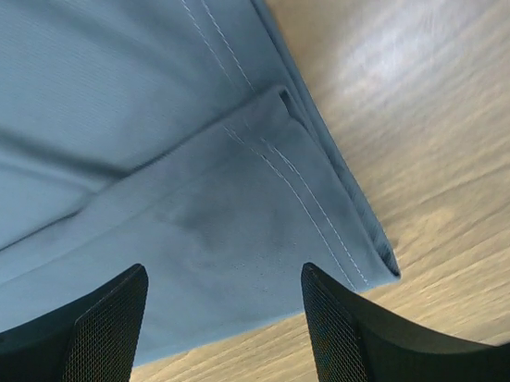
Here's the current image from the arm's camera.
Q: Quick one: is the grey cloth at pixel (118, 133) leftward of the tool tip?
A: yes
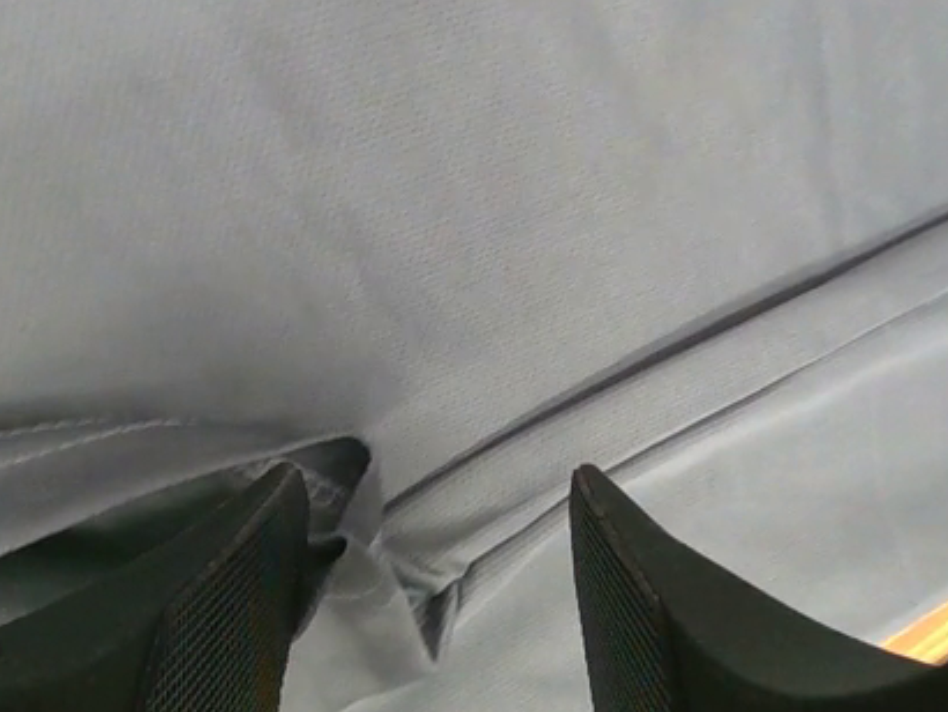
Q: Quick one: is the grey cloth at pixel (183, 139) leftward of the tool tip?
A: yes
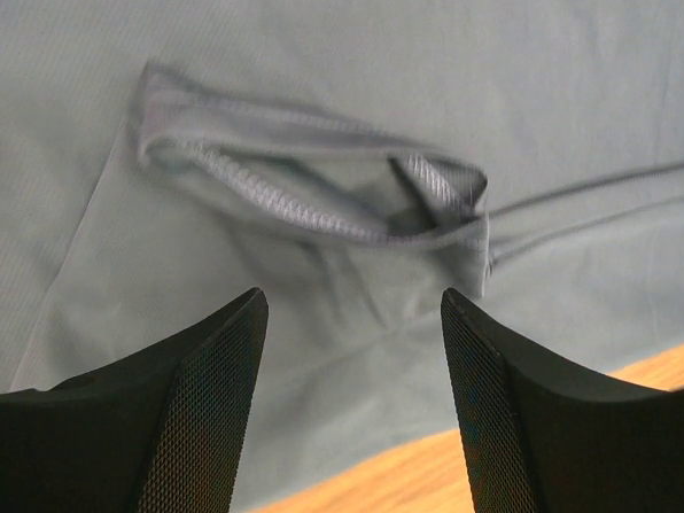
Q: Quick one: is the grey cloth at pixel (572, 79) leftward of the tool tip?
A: no
